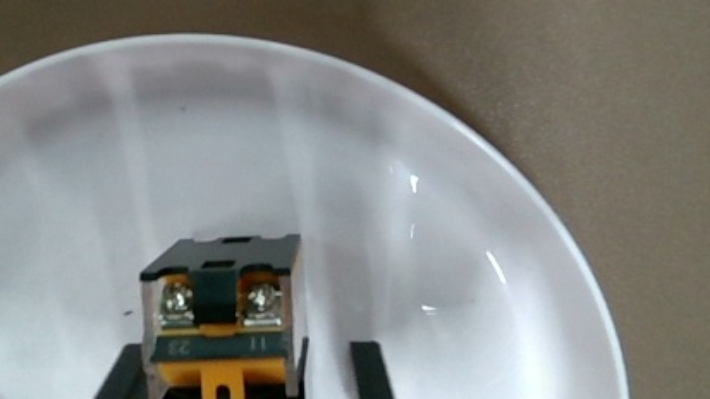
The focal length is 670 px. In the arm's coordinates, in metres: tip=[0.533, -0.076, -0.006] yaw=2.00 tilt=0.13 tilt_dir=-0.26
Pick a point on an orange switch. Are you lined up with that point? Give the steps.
Orange switch: pixel (226, 348)
Spot straight below the gripper: (250, 375)
Error right in the picture ≈ 0.001 m
Error up in the picture ≈ 0.029 m
Picture right, in the arm's axes = (cos(yaw), sin(yaw)) = (cos(2.00), sin(2.00)) = (-0.416, 0.909)
Picture up, in the arm's axes = (-sin(yaw), cos(yaw)) = (-0.909, -0.416)
Move = error right · picture right + error up · picture up = 0.001 · (-0.416, 0.909) + 0.029 · (-0.909, -0.416) = (-0.027, -0.011) m
New position = tip + move = (0.533, -0.076) + (-0.027, -0.011) = (0.506, -0.087) m
Distance to move = √((-0.027)² + (-0.011)²) = 0.029 m
Lined up (within 0.02 m)? 0.029 ≥ 0.02, so no
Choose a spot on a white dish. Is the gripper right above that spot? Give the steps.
White dish: pixel (463, 233)
Spot straight below the gripper: (250, 375)
Error right in the picture ≈ 0.050 m
Error up in the picture ≈ 0.040 m
Picture right, in the arm's axes = (cos(yaw), sin(yaw)) = (cos(2.00), sin(2.00)) = (-0.416, 0.909)
Picture up, in the arm's axes = (-sin(yaw), cos(yaw)) = (-0.909, -0.416)
Move = error right · picture right + error up · picture up = 0.050 · (-0.416, 0.909) + 0.040 · (-0.909, -0.416) = (-0.057, 0.029) m
New position = tip + move = (0.533, -0.076) + (-0.057, 0.029) = (0.476, -0.047) m
Distance to move = √((-0.057)² + 0.029²) = 0.064 m
Lined up (within 0.02 m)? 0.064 ≥ 0.02, so no
